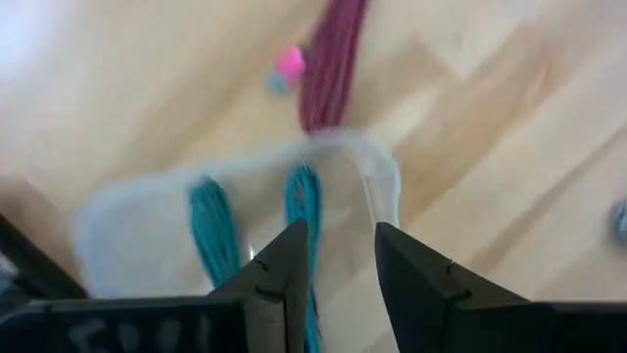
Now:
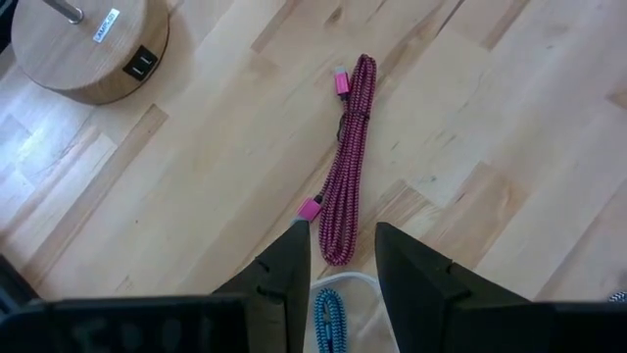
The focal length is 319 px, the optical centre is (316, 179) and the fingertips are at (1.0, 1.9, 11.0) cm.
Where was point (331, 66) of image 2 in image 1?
out of view
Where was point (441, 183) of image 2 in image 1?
[466, 43]
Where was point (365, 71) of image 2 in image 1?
out of view
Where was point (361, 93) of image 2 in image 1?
out of view
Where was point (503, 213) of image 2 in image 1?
[536, 91]
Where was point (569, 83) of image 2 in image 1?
out of view
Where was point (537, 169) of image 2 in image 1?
[594, 36]
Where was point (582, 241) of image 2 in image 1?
[615, 140]
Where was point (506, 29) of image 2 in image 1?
out of view
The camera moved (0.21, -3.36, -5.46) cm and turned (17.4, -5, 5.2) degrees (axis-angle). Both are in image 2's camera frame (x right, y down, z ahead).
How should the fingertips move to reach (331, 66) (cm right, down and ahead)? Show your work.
Same point in image 1: out of view, so can't triangulate
Estimated depth ≈ 27.6 cm
Right of the camera = (x − centre x) × depth ÷ focal length = (331 − 316) × 27.6 ÷ 319 = 1.3 cm
Down from the camera = (y − centre y) × depth ÷ focal length = (66 − 179) × 27.6 ÷ 319 = -9.8 cm
Offset = (right, down, depth) − fingertips = (1.3, -9.8, 27.6) − (1.0, 1.9, 11.0) = (0.3, -11.7, 16.6) cm
Is that point where the fingertips would close? no
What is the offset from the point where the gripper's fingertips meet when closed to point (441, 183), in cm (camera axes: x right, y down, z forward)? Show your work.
Same point in image 1: (466, 43)
Lens distortion: small
Corrected for the turn = (466, 43) rotated by (-17.4, 5, -5.2) degrees = (479, 131)
Disparity in y = 131 − 183 = -52 px
Pixels from centre = 131 − 179 = -48 px
Depth = (focal length × move down − pixels from centre × move ahead) ÷ disparity = (319 × (-3.36) − (-48) × (-5.46)) ÷ (-52) = (-1071.84 − 262.08) ÷ (-52) = -1333.92 ÷ (-52) = 25.7 cm
Right of the camera = (x − centre x) × depth ÷ focal length = (441 − 316) × 25.7 ÷ 319 = 10.1 cm
Down from the camera = (y − centre y) × depth ÷ focal length = (183 − 179) × 25.7 ÷ 319 = 0.3 cm
Offset = (right, down, depth) − fingertips = (10.1, 0.3, 25.7) − (1.0, 1.9, 11.0) = (9.1, -1.6, 14.7) cm
Is that point where the fingertips would close? no
